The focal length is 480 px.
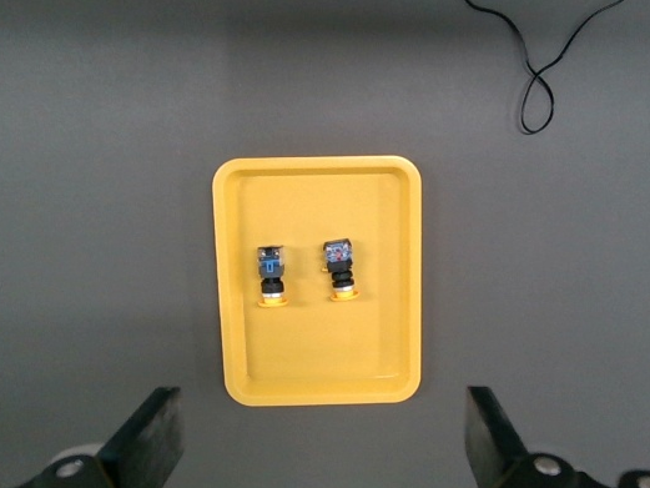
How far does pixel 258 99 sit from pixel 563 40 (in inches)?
15.77

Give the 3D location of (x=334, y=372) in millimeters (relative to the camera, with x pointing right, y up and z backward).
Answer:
(15, -181, -685)

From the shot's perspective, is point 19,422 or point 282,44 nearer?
point 282,44

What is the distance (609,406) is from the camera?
0.680m

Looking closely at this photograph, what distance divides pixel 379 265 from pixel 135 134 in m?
0.369

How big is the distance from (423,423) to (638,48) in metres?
0.585

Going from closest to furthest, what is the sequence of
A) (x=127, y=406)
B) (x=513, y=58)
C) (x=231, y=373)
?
(x=513, y=58) → (x=231, y=373) → (x=127, y=406)

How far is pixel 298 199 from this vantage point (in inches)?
25.38

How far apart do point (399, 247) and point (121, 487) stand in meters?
0.558

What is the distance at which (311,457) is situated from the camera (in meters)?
0.711

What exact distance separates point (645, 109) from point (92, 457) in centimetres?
72.3

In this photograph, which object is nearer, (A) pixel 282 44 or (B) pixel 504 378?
(A) pixel 282 44

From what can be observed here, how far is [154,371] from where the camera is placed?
0.697 m

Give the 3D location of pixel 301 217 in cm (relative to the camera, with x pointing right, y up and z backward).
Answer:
(-3.1, 3.5, -64.9)

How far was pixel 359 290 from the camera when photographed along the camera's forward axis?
664 mm

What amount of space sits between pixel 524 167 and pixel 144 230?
51.8 centimetres

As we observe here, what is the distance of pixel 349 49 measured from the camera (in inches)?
24.13

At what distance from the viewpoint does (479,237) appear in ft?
2.121

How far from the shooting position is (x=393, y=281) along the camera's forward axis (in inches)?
26.01

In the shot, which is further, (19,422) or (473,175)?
(19,422)

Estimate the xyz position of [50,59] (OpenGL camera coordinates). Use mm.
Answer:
(-355, 239, -632)

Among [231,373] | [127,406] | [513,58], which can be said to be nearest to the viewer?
[513,58]

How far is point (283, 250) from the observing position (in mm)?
657
